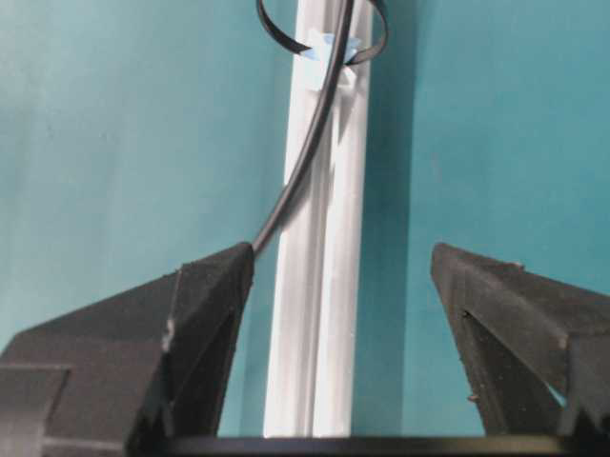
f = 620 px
(1) What's the distance from my viewpoint to point (105, 215)?
Solution: Approx. 25.4 centimetres.
(2) Roughly how far is point (105, 215) from point (555, 231) in the actual scene?
Solution: Approx. 18.3 centimetres.
(3) In this picture, how far from the camera is point (555, 231)?
Solution: Approx. 25.0 centimetres.
(4) camera to point (437, 391) distance pls
Solution: Approx. 23.7 centimetres.
(5) how far past point (138, 344) is point (605, 194), depth-wise
Solution: Approx. 17.6 centimetres.
